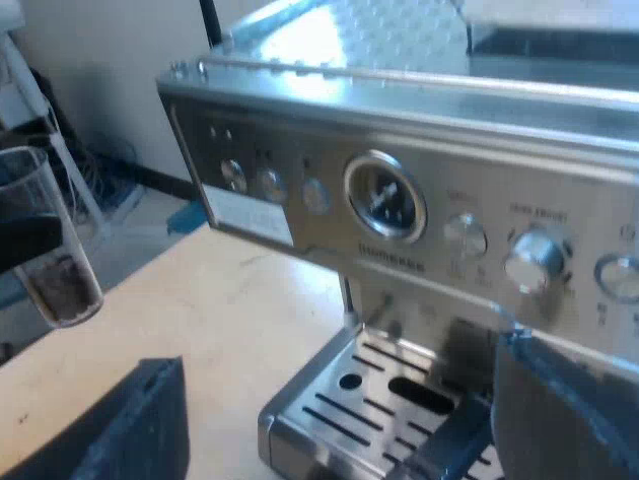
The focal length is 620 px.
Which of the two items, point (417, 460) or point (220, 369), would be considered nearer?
point (417, 460)

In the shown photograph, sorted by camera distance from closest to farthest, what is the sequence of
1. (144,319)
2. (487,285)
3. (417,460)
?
(487,285) < (417,460) < (144,319)

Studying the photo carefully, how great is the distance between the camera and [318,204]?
311 millimetres

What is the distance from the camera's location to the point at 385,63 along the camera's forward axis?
11.66 inches

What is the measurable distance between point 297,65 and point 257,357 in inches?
15.03

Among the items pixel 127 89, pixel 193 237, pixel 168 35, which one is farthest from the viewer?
pixel 127 89

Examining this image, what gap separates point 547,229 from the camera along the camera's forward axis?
0.23 meters

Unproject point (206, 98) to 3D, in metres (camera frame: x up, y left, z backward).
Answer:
(0.073, 0.059, -0.325)

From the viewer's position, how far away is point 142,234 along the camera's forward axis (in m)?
2.34

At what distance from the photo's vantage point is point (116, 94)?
2.35m

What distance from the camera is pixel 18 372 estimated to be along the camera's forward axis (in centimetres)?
68.4

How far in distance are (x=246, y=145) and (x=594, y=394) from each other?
10.18 inches

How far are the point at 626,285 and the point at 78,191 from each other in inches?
88.35

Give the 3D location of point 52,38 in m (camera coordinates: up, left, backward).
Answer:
(0.779, 1.030, -2.443)

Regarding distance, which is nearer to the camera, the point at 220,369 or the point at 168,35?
the point at 220,369

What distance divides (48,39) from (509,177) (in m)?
2.62

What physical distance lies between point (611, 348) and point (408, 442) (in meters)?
0.23

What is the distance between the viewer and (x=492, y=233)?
245mm

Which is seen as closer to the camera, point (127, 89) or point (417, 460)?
point (417, 460)

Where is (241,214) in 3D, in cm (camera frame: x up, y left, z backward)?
(1.5, 4.6, -36.7)

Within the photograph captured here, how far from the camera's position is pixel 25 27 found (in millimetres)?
2551

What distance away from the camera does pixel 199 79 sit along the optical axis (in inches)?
13.08

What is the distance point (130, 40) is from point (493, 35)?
200.7cm
